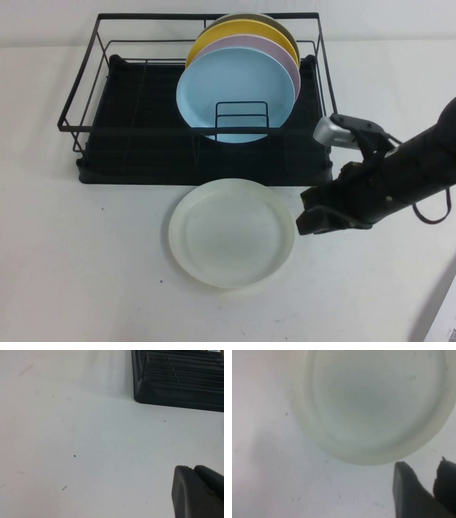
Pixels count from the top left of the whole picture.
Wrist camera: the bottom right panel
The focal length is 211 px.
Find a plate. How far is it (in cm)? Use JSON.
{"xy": [372, 403], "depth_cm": 23.3}
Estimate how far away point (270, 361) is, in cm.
31.1
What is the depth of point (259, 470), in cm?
34.6
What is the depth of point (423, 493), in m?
0.082
